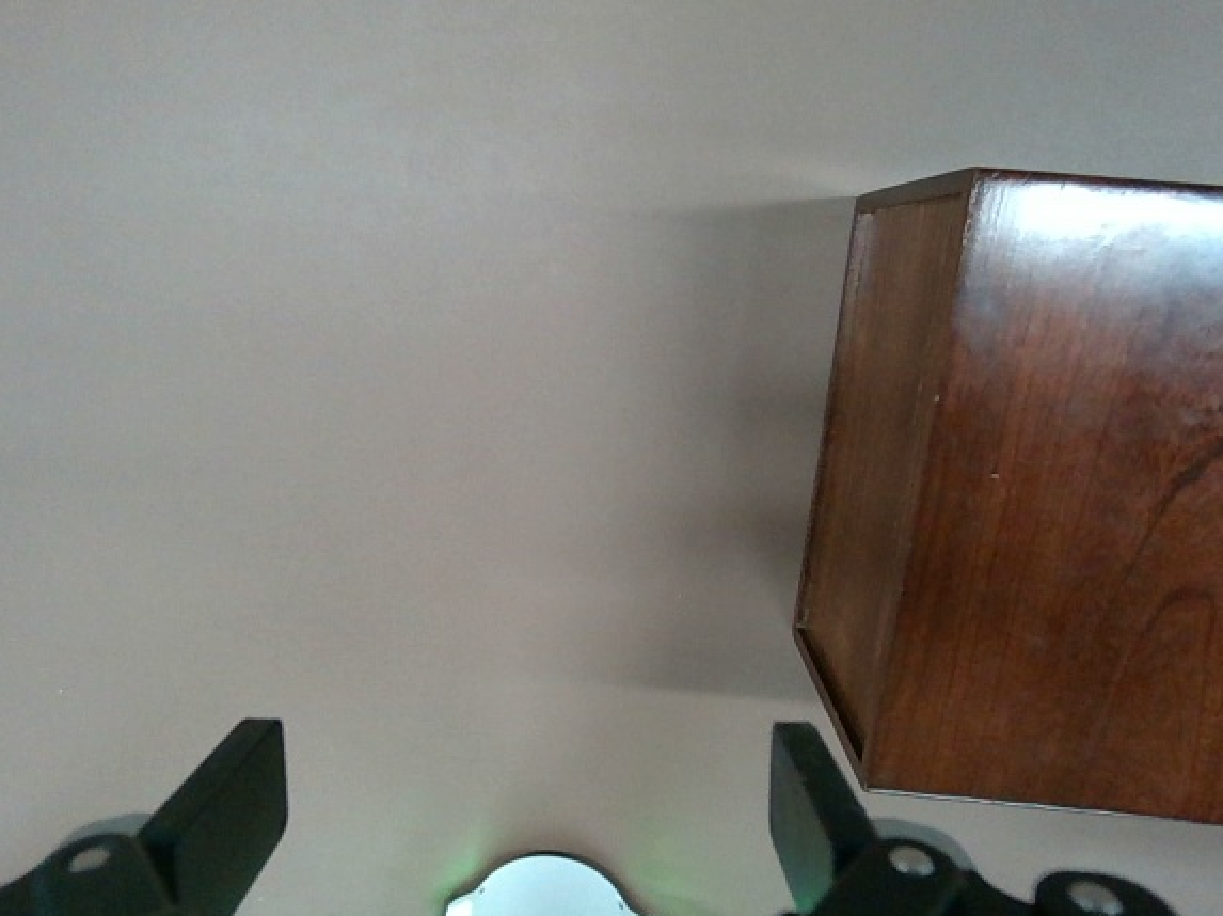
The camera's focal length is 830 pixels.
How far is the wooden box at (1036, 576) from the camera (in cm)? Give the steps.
Actual size ≈ 33.8 cm
Endpoints: (1019, 798), (1068, 179)
Size in the image = sqrt((1068 - 1019)^2 + (798 - 179)^2) = 621 px
Depth = focal length * actual size / size in the image = 830 * 33.8 / 621 = 45.2 cm
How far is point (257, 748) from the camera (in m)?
0.138
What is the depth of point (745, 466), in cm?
65.1
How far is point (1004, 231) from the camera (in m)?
0.402
